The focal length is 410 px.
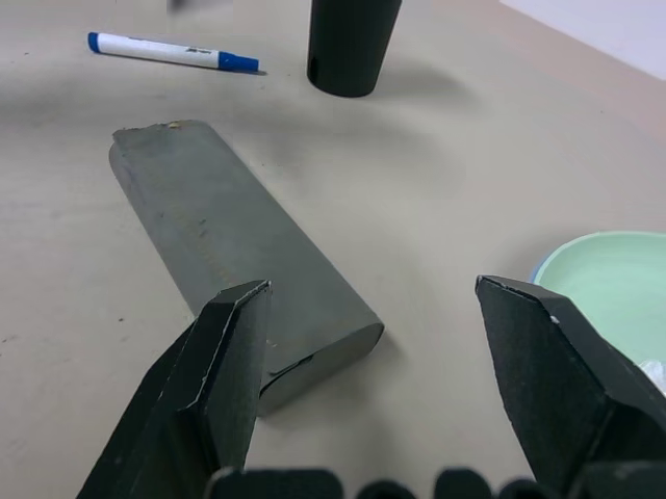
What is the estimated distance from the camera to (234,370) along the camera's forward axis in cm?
6.8

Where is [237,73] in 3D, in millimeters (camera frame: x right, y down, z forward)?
(-60, -119, 271)

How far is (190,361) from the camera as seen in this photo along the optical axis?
0.205 feet

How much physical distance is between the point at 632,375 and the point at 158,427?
6.6 cm

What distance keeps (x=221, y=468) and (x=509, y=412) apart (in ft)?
0.179

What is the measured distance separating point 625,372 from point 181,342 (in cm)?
6.8

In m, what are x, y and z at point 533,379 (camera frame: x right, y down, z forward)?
(0.036, 0.023, 0.071)

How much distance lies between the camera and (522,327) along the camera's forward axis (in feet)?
0.245

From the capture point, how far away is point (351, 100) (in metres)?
0.273

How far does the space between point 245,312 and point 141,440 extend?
2.8cm

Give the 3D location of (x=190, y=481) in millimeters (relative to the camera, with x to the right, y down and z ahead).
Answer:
(-20, 34, 59)

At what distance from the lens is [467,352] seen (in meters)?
0.098

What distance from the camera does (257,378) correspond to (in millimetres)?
89

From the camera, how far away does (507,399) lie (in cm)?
8.0

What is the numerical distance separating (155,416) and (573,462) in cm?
6.2

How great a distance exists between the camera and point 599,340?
0.206 feet

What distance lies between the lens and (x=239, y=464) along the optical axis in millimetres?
73
